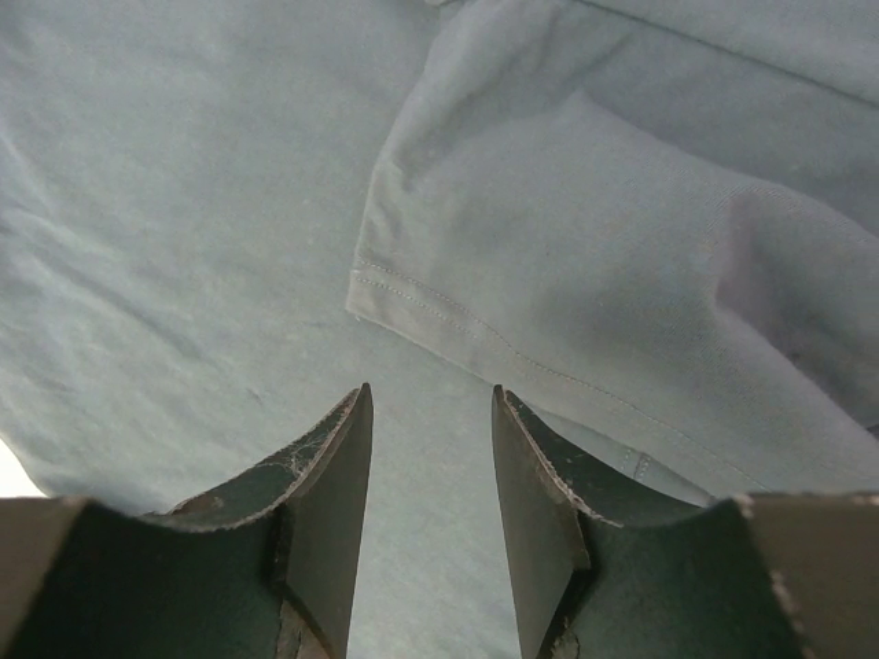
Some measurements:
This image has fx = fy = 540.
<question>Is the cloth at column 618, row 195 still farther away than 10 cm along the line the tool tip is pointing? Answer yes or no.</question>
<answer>No</answer>
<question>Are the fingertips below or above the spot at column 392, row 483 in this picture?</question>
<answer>Above</answer>
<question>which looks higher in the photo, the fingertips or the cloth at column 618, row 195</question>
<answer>The cloth at column 618, row 195</answer>
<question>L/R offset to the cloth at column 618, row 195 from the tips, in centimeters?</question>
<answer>Right by 5.8 cm</answer>
